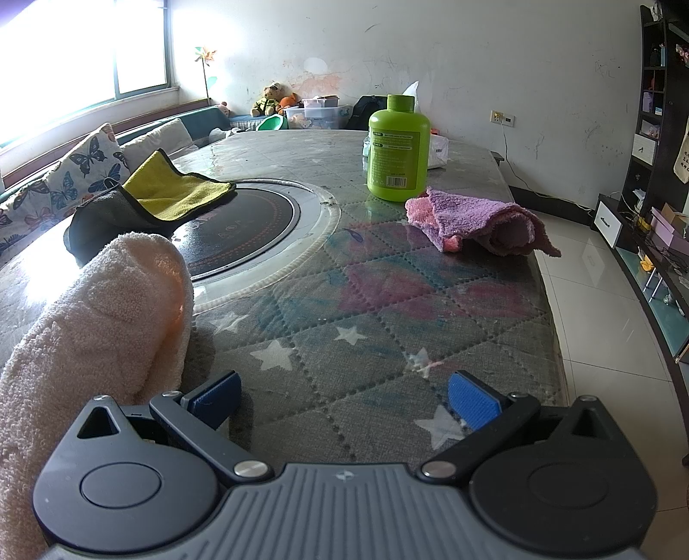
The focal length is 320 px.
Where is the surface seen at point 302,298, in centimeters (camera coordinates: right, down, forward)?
(-2.7, 0.1, 21.0)

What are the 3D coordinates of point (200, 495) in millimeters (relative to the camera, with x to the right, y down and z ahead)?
(-24, 34, 43)

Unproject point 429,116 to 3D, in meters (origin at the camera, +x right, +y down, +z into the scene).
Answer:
(0.624, -1.301, 2.002)

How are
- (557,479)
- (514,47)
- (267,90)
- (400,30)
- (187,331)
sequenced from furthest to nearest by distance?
(267,90)
(400,30)
(514,47)
(187,331)
(557,479)

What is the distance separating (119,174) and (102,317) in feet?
6.469

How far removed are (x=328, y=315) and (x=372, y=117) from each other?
0.233m

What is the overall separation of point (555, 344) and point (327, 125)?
2266 millimetres

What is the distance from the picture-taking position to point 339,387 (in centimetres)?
15.4

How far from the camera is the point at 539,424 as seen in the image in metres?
0.075

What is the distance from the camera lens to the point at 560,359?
16.1cm

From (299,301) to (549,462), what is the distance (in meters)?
0.177

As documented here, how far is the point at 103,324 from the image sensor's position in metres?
0.118

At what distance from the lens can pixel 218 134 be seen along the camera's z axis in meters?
2.115

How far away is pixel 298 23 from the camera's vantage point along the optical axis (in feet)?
6.005

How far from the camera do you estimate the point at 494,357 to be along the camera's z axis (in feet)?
0.544

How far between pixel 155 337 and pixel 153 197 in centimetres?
34.7

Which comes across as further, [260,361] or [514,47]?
[514,47]

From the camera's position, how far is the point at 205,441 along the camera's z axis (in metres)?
0.067

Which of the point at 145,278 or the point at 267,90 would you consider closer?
the point at 145,278

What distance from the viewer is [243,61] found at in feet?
7.010

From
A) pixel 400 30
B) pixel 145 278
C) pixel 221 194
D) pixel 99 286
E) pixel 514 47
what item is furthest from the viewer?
pixel 400 30

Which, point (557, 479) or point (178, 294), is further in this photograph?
point (178, 294)

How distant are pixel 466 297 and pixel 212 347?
0.166 meters
